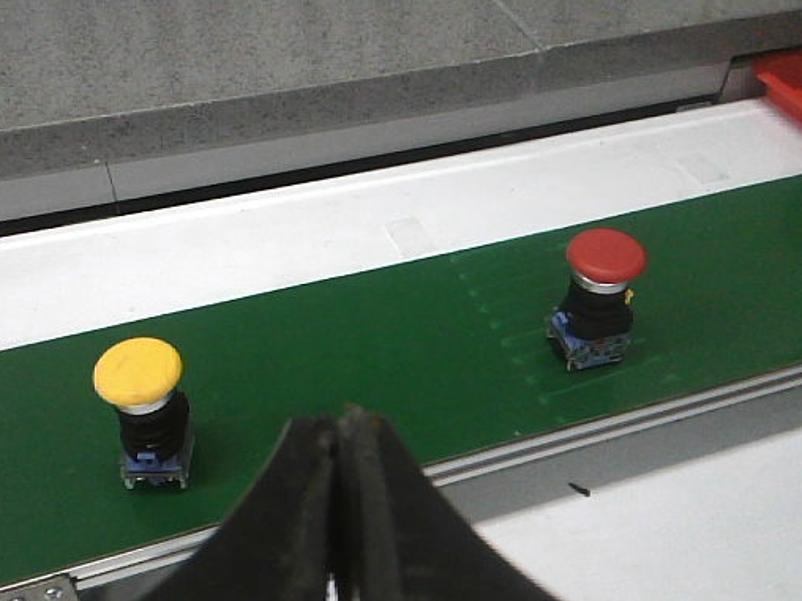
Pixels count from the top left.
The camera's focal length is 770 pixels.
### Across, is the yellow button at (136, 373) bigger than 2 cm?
Yes

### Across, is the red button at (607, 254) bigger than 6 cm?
No

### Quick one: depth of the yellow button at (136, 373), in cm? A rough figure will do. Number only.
34

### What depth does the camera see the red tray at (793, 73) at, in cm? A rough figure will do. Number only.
76

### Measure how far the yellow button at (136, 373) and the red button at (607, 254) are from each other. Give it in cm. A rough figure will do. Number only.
24

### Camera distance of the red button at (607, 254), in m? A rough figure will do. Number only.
0.40

